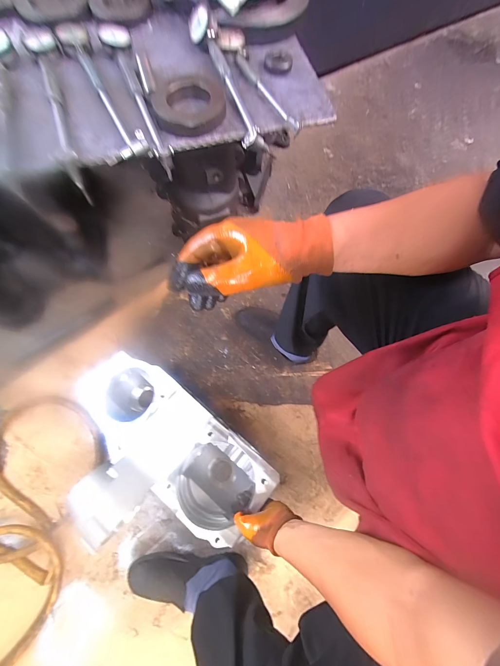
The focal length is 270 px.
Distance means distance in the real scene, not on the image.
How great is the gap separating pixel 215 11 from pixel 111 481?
0.90 metres

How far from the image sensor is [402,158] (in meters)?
1.09

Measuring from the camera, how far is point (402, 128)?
116.0cm

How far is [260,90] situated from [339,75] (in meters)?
1.05

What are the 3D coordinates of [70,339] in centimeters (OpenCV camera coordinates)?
(-54.7, 1.8, 83.3)

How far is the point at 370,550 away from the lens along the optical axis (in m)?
0.33

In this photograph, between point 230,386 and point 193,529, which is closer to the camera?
point 193,529

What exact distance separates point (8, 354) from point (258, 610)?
84.4 cm

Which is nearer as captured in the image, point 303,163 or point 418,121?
point 303,163

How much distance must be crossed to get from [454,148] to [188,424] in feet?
4.72

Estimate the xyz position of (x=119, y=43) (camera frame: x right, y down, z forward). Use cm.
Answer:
(-23.3, -51.5, 48.8)

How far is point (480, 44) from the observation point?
128.2 centimetres

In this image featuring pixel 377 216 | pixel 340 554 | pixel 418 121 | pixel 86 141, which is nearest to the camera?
pixel 377 216

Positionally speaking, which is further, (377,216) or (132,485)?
(132,485)

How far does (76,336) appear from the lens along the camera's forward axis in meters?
0.84

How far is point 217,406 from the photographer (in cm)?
75.6

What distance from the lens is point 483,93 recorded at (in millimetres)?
1214

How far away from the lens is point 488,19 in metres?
1.31

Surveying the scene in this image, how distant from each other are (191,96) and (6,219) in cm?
51.1

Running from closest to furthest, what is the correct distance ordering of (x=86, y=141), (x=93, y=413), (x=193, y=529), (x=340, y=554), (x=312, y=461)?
(x=340, y=554)
(x=86, y=141)
(x=193, y=529)
(x=93, y=413)
(x=312, y=461)

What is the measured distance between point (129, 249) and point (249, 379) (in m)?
0.66

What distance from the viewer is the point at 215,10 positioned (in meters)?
0.48

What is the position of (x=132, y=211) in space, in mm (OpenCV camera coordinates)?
(-441, -457, 1027)
